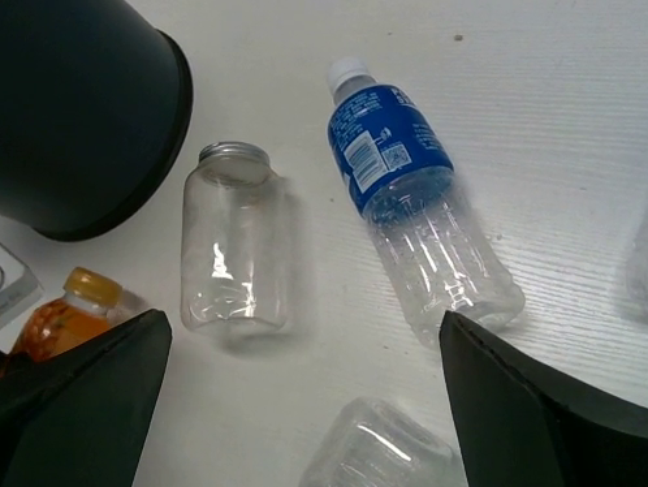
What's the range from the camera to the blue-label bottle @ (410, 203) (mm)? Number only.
298
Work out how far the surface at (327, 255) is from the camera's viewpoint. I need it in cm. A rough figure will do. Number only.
37
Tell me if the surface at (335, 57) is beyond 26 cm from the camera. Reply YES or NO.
YES
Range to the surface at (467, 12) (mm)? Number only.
385
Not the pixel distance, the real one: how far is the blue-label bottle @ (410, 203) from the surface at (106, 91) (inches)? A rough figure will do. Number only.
10
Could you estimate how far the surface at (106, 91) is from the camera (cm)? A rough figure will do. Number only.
39
